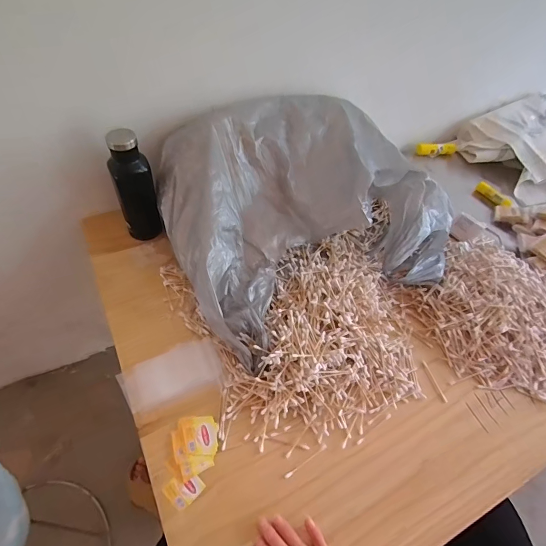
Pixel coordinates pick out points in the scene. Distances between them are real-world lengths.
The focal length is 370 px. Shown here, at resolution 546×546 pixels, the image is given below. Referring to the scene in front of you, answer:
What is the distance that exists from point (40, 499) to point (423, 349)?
0.904m

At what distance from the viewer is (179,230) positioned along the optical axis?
64.7cm

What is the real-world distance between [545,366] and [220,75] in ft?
2.408

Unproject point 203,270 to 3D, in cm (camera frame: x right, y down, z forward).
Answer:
(-10.5, -0.4, 55.8)

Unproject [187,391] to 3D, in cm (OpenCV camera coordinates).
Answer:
(-12.8, 17.6, 55.0)

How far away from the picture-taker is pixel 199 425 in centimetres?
52.3

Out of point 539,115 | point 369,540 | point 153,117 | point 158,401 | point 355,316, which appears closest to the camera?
point 369,540

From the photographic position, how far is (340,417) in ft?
1.781

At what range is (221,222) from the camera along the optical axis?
0.592 meters

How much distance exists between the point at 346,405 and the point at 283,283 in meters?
0.226

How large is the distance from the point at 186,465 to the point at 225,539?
9.9cm

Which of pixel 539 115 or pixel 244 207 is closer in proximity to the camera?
pixel 244 207

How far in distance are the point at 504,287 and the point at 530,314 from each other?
5.9 centimetres

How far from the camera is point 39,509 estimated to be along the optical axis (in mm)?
832

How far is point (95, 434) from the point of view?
0.933 meters

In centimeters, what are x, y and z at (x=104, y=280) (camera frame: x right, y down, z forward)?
(-29.6, 1.4, 64.9)

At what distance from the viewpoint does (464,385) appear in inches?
23.05

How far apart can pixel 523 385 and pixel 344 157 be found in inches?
19.04

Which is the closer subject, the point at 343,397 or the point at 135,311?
the point at 343,397

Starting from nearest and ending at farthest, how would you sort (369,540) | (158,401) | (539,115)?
(369,540) → (158,401) → (539,115)

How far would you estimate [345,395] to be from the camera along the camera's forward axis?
547mm

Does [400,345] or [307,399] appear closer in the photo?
[307,399]

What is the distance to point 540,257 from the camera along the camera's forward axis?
784mm
